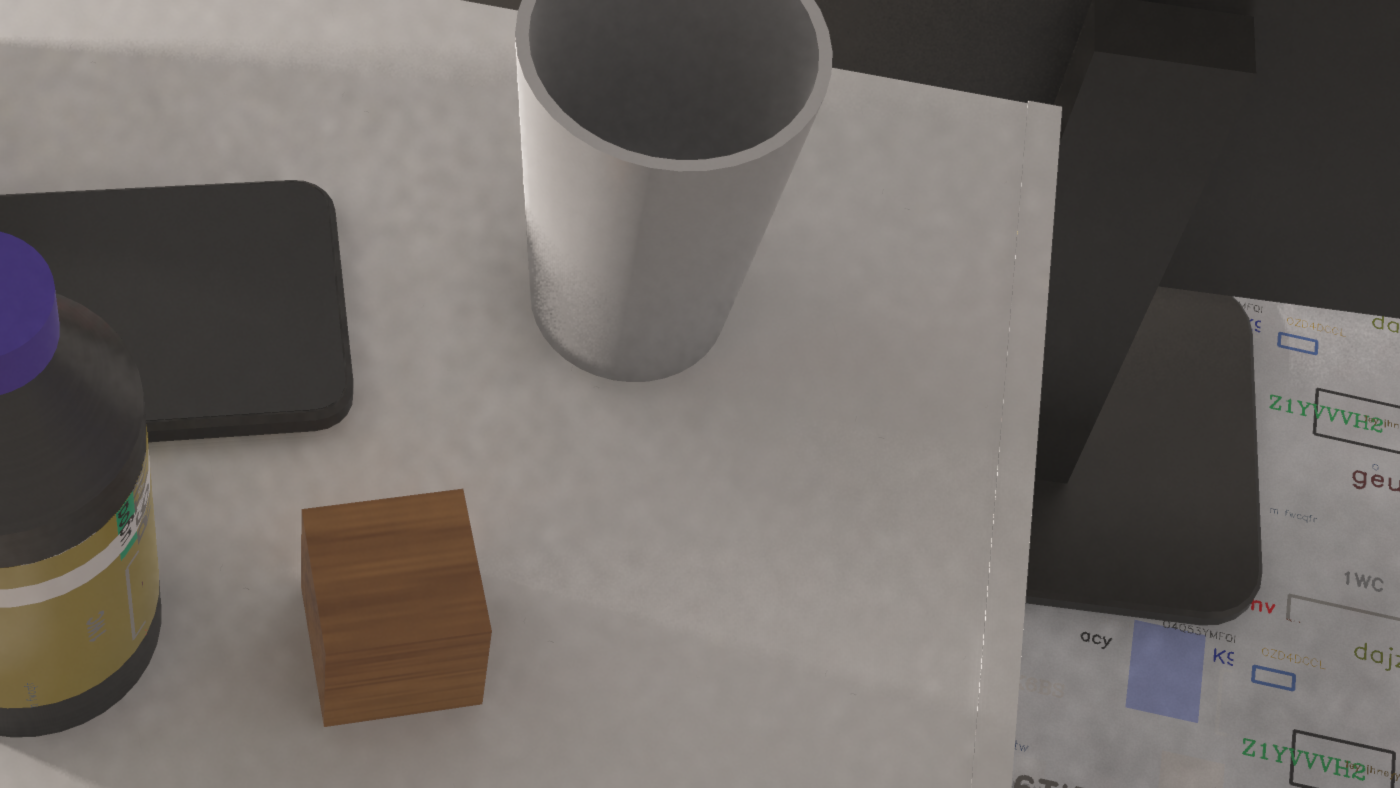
(1) What's the camera depth reading for the cube located at (x=394, y=607) in cm? Roughly is fine. Use a full sentence.
Solution: The camera depth at the cube located at (x=394, y=607) is 60 centimetres.
(2) Camera-wise, the surface at (x=1065, y=304) or the cup located at (x=641, y=221), which is closer? Use a full sentence.
Solution: Out of the surface at (x=1065, y=304) and the cup located at (x=641, y=221), closest to the camera is the cup located at (x=641, y=221).
(3) How distant is the surface at (x=891, y=612) from the surface at (x=1032, y=650) in cm? Roughly is fine. Reply in plain English.
Solution: Straight-line distance, the surface at (x=1032, y=650) to the surface at (x=891, y=612): 47 centimetres.
(4) The cup located at (x=641, y=221) from the cube located at (x=394, y=607), distance in cm? Roughly is fine. Use a full sentence.
Solution: distance from the cup located at (x=641, y=221) to the cube located at (x=394, y=607) is roughly 10 centimetres
(5) Work out how far the surface at (x=1065, y=304) is from the surface at (x=294, y=388). I need it in cm. Roughly is fine. Use a full sentence.
Solution: Taking depth into account, the surface at (x=1065, y=304) and the surface at (x=294, y=388) are 45 centimetres apart.
(6) I want to know how far the surface at (x=1010, y=712) is from the camera. I need it in cm. Roughly is fine. Use a full sentence.
Solution: Relative to the camera, the surface at (x=1010, y=712) sits at a depth of 65 centimetres.
(7) Find the distance between the surface at (x=208, y=311) and the surface at (x=927, y=55). I need it in cm. Roughly is fine. Use a full sentence.
Solution: The distance from the surface at (x=208, y=311) to the surface at (x=927, y=55) is 37 centimetres.
(8) Say the depth of the surface at (x=1032, y=650). I need it in cm. Roughly is fine. Use a full sentence.
Solution: From the look of it, the surface at (x=1032, y=650) is 112 centimetres from the camera.
